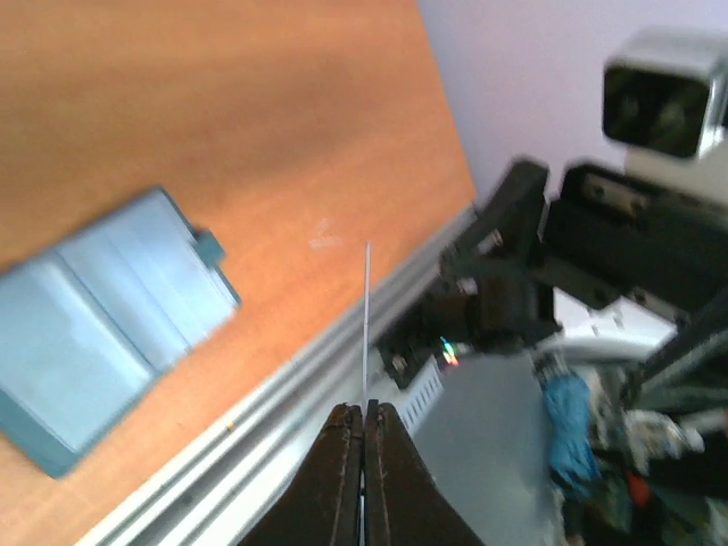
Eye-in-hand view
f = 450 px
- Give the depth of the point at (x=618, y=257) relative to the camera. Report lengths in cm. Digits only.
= 22.1
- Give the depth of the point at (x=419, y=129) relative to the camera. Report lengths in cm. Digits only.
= 59.9
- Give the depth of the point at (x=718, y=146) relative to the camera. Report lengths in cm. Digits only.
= 17.4
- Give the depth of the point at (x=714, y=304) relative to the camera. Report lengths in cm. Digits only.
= 15.4
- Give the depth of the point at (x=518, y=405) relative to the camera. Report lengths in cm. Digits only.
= 72.0
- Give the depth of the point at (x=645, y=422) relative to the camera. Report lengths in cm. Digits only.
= 93.1
